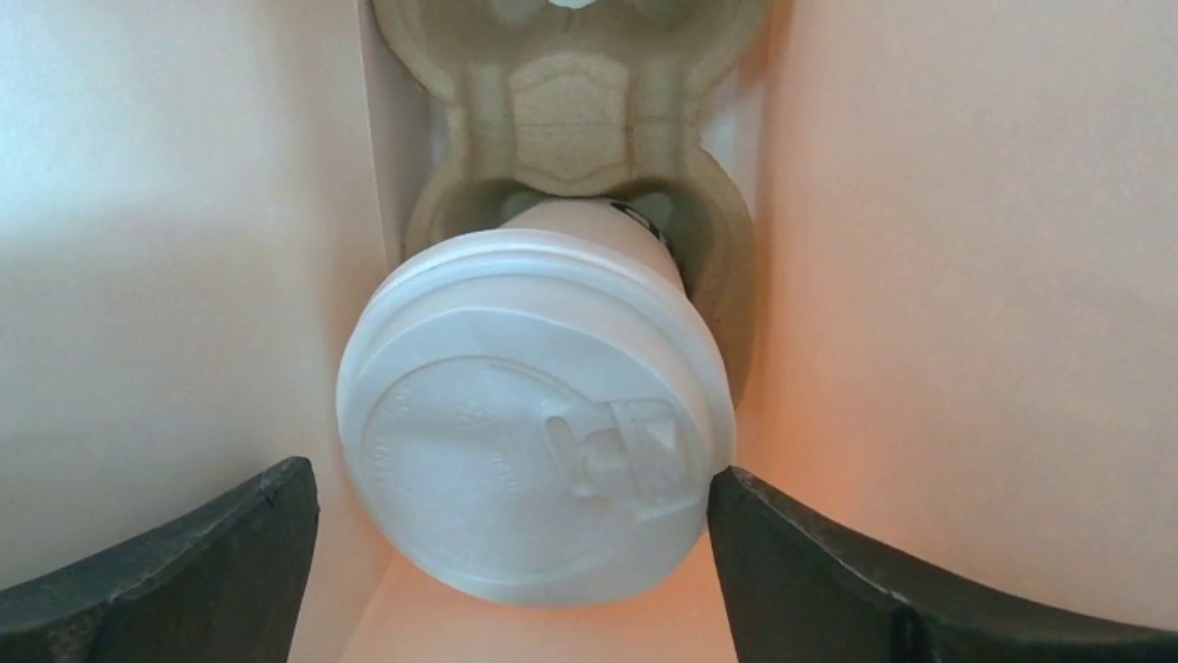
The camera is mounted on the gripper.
To grasp the white sip lid at (536, 420), the gripper must open about 7.4 centimetres.
The white sip lid at (536, 420) is at a depth of 13.1 centimetres.
